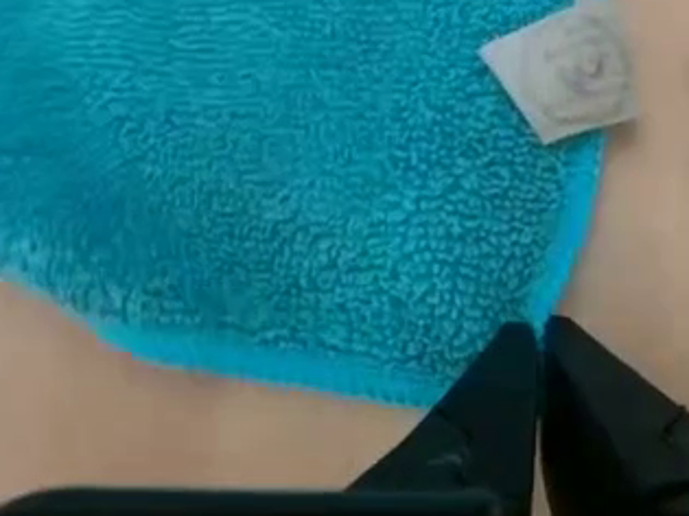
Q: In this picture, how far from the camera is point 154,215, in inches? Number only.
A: 5.0
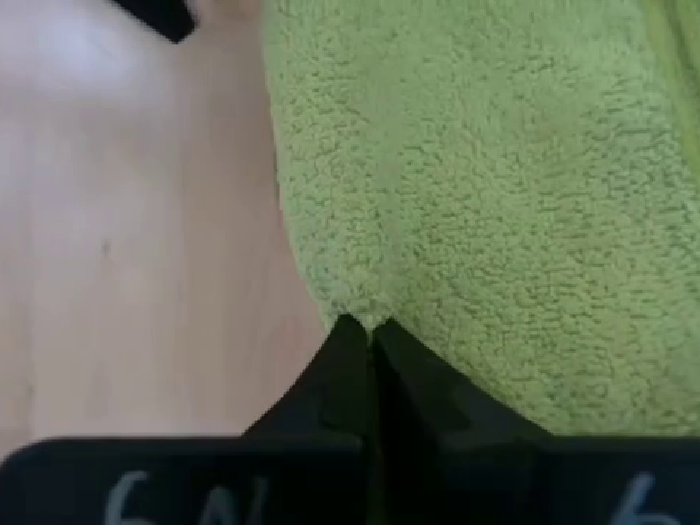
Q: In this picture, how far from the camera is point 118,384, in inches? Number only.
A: 7.5
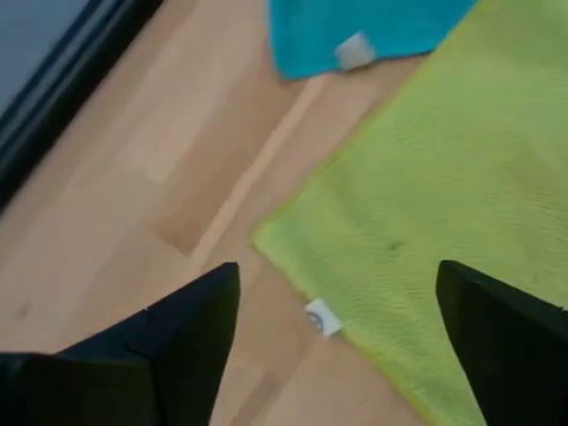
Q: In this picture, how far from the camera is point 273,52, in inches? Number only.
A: 10.2
